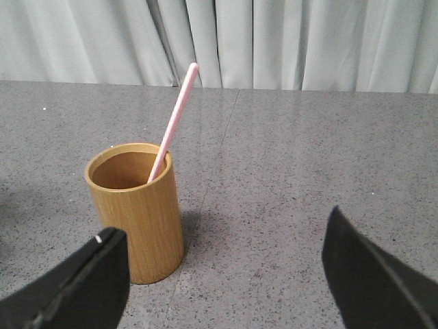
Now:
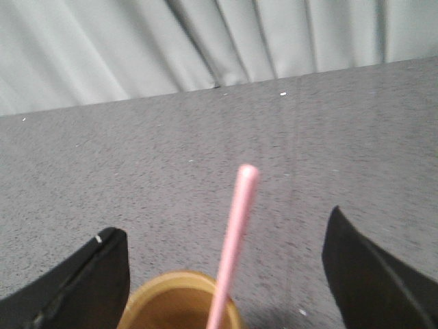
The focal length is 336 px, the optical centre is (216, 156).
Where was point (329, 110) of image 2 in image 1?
[256, 112]
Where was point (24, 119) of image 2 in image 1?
out of view
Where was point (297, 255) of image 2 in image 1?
[214, 188]
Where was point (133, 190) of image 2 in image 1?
[92, 142]
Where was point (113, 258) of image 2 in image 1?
on the gripper
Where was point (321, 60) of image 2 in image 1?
[256, 81]
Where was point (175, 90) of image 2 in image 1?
[139, 83]
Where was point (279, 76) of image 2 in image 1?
[224, 86]
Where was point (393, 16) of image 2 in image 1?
[308, 56]
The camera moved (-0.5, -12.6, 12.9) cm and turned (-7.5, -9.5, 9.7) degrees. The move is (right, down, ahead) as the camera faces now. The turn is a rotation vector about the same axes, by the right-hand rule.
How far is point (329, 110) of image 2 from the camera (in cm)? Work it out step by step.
In image 1: (256, 112)
Lens distortion: small
With the camera's turn undone = (256, 112) rotated by (7.5, 9.5, -9.7) degrees = (303, 53)
Parallax in y = 53 - 110 = -57 px
Pixels from centre = 53 - 156 = -103 px
Depth = (focal length * move down - pixels from centre * move ahead) / parallax = (336 * (-12.6) - (-103) * 12.9) / (-57) = (-4233.6 - (-1328.7)) / (-57) = -2904.9 / (-57) = 51.0 cm
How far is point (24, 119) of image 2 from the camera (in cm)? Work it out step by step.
In image 1: out of view, so can't triangulate
Depth by eye ≈ 78.5 cm
